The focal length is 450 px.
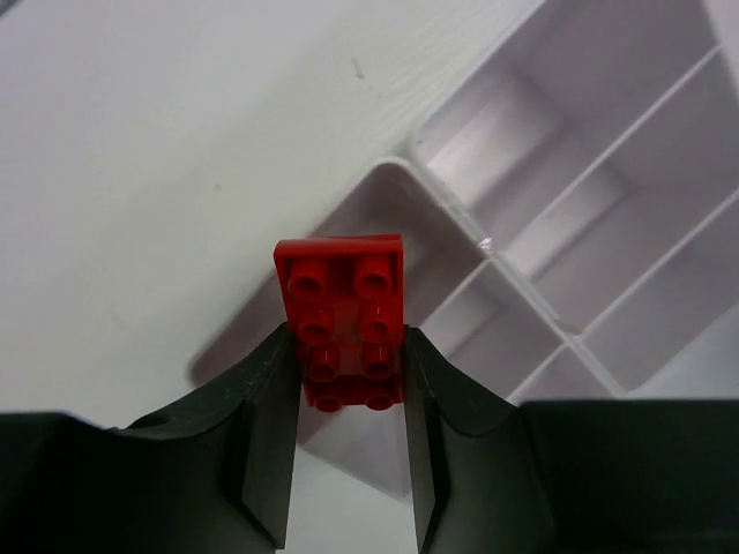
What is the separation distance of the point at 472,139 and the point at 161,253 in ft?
0.631

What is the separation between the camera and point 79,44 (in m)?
0.255

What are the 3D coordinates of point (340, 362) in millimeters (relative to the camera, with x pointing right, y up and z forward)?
(-10, -26, 136)

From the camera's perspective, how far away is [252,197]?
0.858 ft

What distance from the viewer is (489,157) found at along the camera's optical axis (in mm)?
253

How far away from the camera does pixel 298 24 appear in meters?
0.250

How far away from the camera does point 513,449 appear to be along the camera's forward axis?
0.044m

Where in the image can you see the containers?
(485, 247)

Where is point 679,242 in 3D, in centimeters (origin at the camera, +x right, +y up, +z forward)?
(15.6, 1.8, 22.9)

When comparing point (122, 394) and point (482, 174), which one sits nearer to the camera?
point (482, 174)

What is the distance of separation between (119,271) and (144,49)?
0.129m

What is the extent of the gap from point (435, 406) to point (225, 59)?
0.806ft

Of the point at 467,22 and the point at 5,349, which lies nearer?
the point at 467,22

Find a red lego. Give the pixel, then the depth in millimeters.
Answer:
[342,302], 126 millimeters

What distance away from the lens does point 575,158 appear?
0.253 meters

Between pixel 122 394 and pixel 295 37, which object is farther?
pixel 122 394

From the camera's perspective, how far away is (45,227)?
267 millimetres

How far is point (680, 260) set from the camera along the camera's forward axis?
25.7 cm

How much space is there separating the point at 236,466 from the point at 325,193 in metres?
0.203
